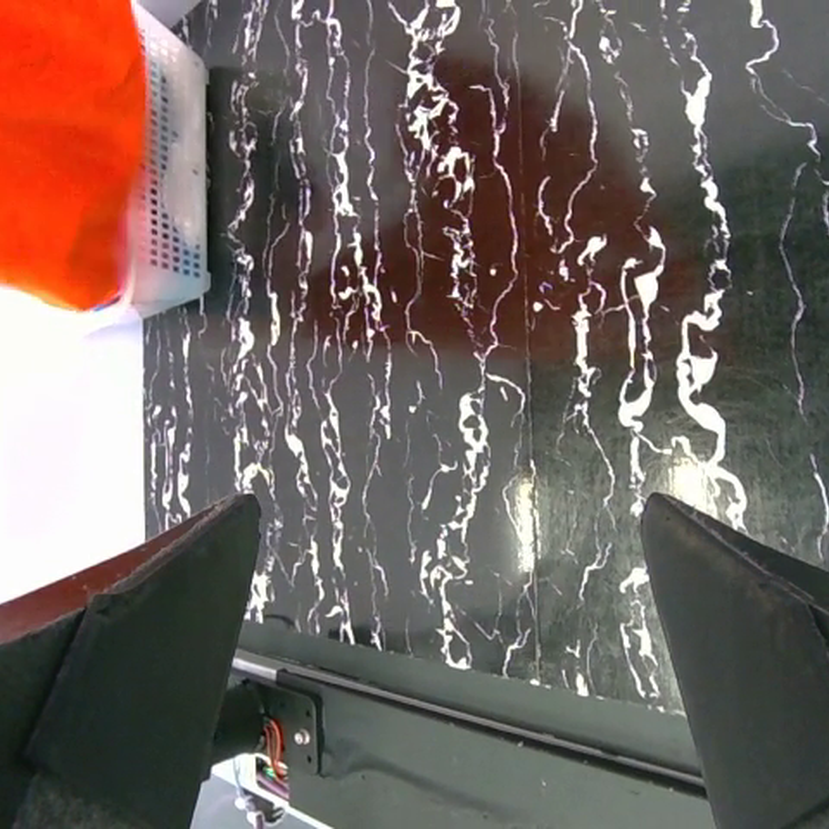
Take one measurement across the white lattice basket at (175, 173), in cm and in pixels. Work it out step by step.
True size ≈ 29.3 cm
Opposite edges: (165, 309), (176, 35)
Apparent size = √((176 - 165)² + (309 - 35)²) = 274 px
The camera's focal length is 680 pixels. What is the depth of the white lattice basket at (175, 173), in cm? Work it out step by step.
Distance = focal length × true size / apparent size = 680 × 29.3 / 274 = 72.7 cm
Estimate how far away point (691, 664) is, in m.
0.12
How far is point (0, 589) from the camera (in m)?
0.76
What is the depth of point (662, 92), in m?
0.41
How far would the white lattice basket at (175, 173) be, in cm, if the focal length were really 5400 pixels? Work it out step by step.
Distance = focal length × true size / apparent size = 5400 × 29.3 / 274 = 577.4 cm
